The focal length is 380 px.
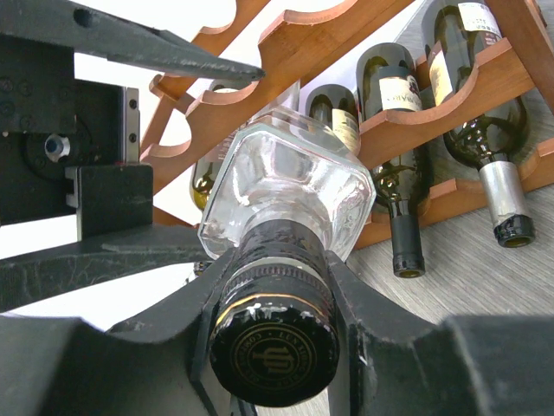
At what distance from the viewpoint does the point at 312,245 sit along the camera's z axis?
0.390 feet

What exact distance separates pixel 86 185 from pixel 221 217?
0.298 feet

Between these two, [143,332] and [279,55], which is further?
[279,55]

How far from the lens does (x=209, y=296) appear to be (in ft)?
0.318

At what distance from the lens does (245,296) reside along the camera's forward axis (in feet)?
0.288

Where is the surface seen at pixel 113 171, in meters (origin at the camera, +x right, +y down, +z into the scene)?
(-0.092, -0.021, 0.213)

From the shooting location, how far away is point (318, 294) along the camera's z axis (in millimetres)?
92

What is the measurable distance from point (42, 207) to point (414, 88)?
0.391 metres

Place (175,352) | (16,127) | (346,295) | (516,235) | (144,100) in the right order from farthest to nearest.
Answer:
(144,100) → (516,235) → (16,127) → (346,295) → (175,352)

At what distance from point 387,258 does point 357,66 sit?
10.23 inches

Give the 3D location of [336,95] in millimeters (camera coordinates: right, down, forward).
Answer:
(83, -156, 522)

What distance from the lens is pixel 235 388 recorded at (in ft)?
0.286

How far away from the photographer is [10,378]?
0.103 feet

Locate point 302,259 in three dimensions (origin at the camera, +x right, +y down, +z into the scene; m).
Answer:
(0.007, 0.015, 0.106)

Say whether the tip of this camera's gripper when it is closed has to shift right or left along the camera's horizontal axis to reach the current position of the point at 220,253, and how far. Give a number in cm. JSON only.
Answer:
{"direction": "left", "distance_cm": 2.5}

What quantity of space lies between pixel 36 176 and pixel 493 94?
0.284m

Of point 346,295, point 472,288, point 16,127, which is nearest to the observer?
point 346,295

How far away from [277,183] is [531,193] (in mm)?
288

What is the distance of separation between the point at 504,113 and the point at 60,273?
1.155 feet

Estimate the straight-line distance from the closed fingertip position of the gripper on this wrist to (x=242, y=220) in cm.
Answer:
2.1

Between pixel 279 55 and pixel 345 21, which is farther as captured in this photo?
pixel 279 55

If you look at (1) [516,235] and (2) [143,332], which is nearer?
(2) [143,332]

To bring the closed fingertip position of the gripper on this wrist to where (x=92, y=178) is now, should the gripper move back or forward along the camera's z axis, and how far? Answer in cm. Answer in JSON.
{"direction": "forward", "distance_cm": 5.4}

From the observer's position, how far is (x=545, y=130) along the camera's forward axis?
33.2cm

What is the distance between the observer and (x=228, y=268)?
0.120 metres

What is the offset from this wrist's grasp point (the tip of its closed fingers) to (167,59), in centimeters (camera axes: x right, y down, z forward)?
(-5.0, -8.7, 2.3)

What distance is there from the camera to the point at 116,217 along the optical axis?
0.218 metres
